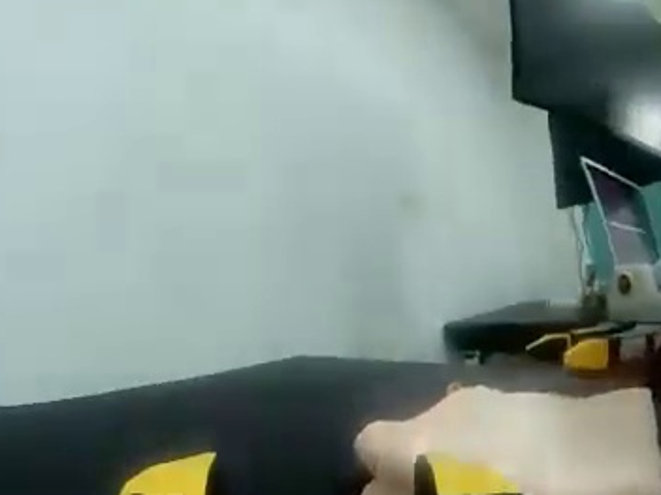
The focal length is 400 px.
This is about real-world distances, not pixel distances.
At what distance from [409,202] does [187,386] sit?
2.839ft

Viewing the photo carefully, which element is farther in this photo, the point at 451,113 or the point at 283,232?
the point at 451,113

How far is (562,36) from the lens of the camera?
0.508 metres

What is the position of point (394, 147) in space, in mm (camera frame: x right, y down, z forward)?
(194, -304, 1181)

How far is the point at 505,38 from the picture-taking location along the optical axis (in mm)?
2023

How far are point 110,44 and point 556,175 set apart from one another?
124.0 centimetres

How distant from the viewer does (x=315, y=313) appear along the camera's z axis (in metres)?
0.883

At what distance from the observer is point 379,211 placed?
1089 mm

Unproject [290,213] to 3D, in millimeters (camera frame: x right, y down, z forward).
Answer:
(-85, -74, 861)

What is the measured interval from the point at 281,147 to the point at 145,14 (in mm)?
422

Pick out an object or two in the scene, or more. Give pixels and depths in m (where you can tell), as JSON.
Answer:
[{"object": "dark monitor", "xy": [590, 38], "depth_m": 0.524}, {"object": "cream towel", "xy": [552, 462]}]

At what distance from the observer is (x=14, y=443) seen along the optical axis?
0.268 m

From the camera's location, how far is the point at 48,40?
487 mm

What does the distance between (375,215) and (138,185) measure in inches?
25.07

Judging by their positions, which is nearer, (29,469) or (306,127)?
(29,469)

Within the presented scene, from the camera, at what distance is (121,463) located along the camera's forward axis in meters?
0.264

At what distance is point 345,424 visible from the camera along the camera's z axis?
1.225 feet

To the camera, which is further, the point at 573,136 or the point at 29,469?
the point at 573,136
